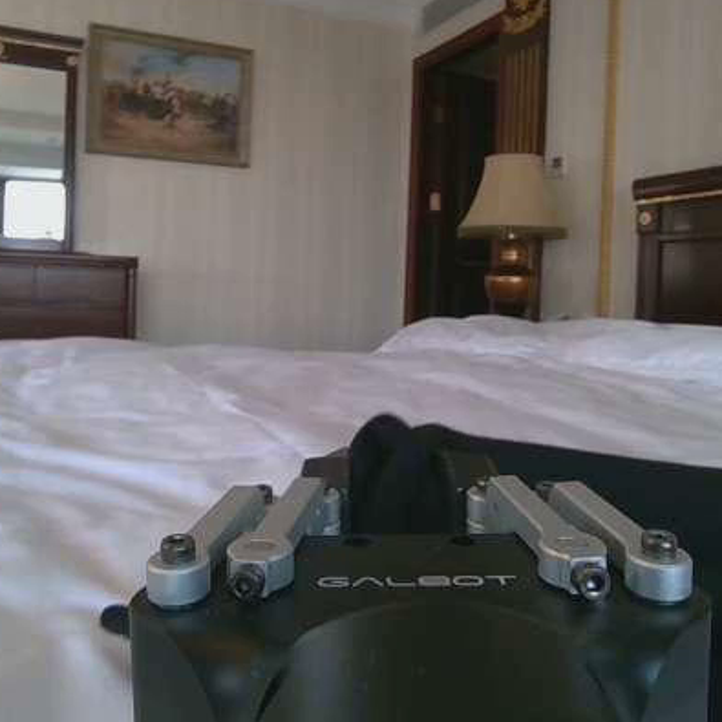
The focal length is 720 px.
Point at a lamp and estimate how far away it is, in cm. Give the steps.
Location: (509, 211)
Edges: (488, 298), (539, 155)
Size in the image = √((539 − 488)² + (298 − 155)²) = 152 px
Real size ≈ 59.5 cm
Depth = focal length × real size ÷ size in the image = 720 × 59.5 ÷ 152 = 281.8 cm
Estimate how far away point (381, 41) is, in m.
4.05
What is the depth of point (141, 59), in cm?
346.8
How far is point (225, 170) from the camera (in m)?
3.69
